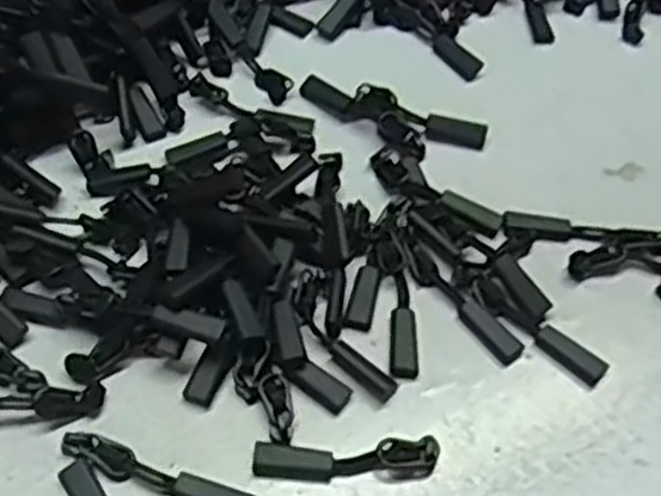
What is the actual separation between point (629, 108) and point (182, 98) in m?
0.183

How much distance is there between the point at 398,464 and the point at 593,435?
6.4cm

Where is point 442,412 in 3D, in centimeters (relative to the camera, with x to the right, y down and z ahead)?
(3.5, 5.2, 27.7)

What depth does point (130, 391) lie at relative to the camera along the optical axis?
27.0cm

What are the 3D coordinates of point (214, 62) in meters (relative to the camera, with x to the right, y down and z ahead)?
(-0.048, -0.076, 0.360)

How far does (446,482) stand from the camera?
264 mm

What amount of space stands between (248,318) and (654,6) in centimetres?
25.1

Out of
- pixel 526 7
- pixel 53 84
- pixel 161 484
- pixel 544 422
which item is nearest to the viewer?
pixel 161 484

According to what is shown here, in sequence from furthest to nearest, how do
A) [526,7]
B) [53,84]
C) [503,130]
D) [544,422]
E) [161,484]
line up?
[526,7]
[503,130]
[53,84]
[544,422]
[161,484]

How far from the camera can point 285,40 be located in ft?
1.236

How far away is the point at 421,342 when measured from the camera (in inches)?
11.46

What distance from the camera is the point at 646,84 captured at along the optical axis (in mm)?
380

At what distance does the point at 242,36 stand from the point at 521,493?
0.704ft

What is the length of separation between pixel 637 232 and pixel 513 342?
0.070 m

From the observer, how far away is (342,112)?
0.350 metres

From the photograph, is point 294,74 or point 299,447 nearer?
point 299,447

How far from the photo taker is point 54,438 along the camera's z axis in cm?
25.7

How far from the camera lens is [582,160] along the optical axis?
0.351 m

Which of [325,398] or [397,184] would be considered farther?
[397,184]

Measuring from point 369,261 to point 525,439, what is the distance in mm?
78

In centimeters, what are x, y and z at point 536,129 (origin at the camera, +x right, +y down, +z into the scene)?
(8.2, -4.7, 36.0)

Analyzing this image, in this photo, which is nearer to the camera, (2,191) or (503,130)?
(2,191)

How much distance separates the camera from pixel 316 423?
0.273 metres
